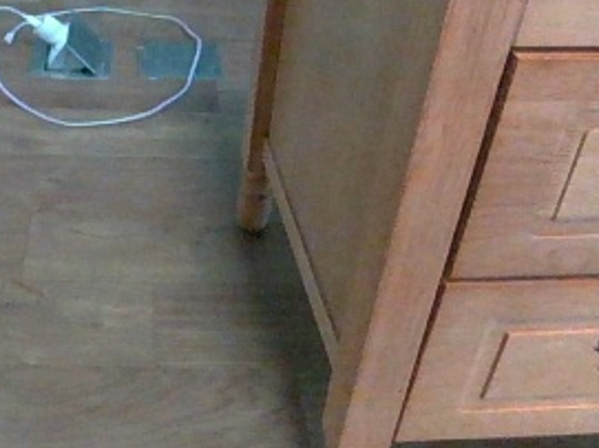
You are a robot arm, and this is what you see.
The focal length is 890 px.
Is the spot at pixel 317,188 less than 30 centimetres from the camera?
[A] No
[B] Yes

A

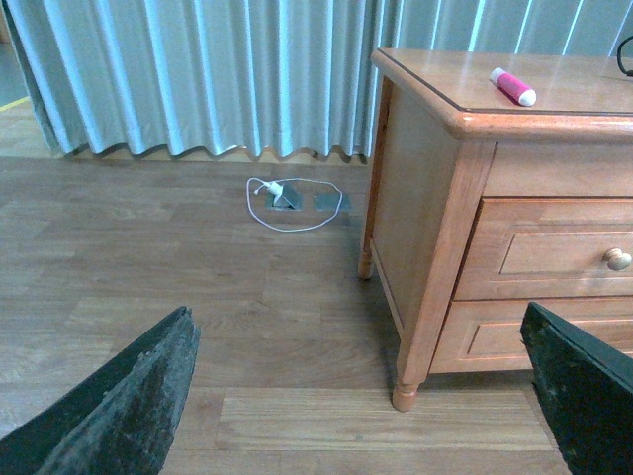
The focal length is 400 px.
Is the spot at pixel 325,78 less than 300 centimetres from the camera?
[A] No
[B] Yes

B

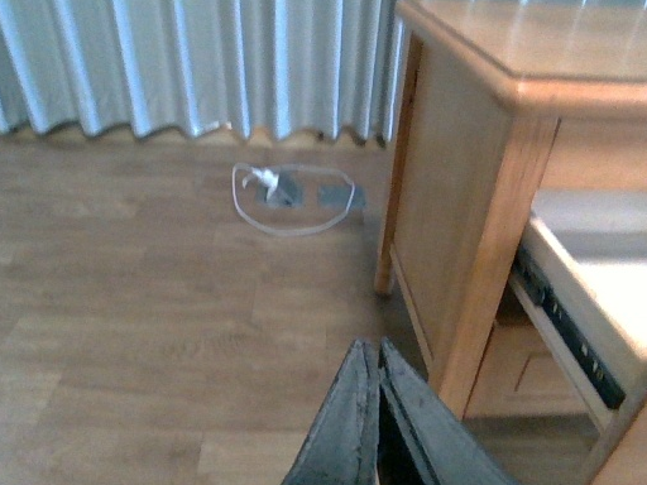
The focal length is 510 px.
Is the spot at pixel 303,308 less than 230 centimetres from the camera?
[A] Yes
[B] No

A

